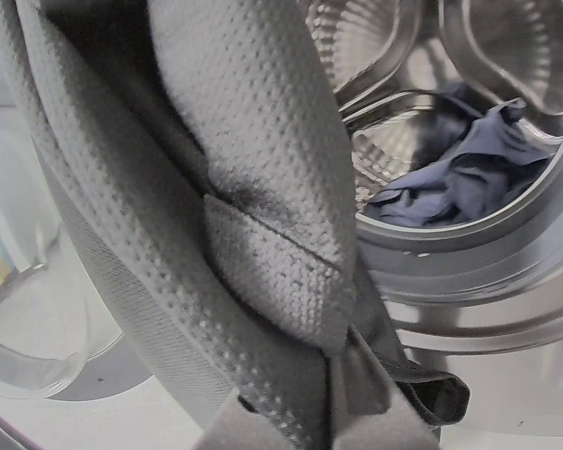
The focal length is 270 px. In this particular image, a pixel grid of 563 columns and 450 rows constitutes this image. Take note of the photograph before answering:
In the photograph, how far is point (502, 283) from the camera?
152mm

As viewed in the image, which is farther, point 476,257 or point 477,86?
point 477,86

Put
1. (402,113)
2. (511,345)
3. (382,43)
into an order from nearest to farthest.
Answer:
(511,345) → (382,43) → (402,113)

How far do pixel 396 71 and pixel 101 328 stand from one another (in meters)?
0.549

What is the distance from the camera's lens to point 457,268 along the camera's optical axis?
18.5cm

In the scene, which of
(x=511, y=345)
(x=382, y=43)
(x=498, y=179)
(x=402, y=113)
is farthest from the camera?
(x=402, y=113)

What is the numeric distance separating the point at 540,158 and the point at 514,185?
4.0 centimetres

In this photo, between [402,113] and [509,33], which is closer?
[509,33]

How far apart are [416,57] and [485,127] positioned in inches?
6.98

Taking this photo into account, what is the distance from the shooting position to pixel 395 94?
37.8 cm

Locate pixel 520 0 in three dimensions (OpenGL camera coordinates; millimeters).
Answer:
(328, 295, -189)

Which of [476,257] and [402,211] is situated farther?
[402,211]

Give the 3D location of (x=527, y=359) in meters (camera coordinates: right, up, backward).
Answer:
(0.206, -0.131, -0.167)

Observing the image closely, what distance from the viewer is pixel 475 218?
0.216 metres

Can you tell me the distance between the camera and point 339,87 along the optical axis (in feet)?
1.429

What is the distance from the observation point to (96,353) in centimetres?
29.2

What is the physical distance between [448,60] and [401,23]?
0.298 feet

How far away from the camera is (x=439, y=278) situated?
19.1cm

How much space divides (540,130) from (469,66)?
0.490 ft

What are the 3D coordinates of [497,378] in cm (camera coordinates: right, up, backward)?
(20.5, -16.5, -20.0)

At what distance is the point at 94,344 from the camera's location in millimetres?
292

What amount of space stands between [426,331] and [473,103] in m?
0.321

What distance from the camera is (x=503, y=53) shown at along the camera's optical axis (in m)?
0.241
